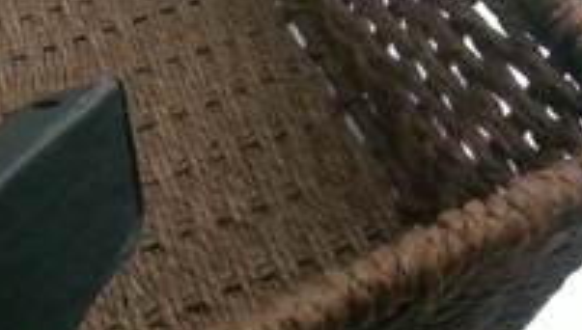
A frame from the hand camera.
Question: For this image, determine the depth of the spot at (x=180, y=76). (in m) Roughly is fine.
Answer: 0.26 m

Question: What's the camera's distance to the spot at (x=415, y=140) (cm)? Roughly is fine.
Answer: 19 cm

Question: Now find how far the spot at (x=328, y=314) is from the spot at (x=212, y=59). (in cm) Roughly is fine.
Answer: 19 cm

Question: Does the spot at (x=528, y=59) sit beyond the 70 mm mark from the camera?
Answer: yes

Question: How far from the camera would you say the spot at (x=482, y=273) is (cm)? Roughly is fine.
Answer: 9 cm

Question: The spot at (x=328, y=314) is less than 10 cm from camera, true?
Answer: yes

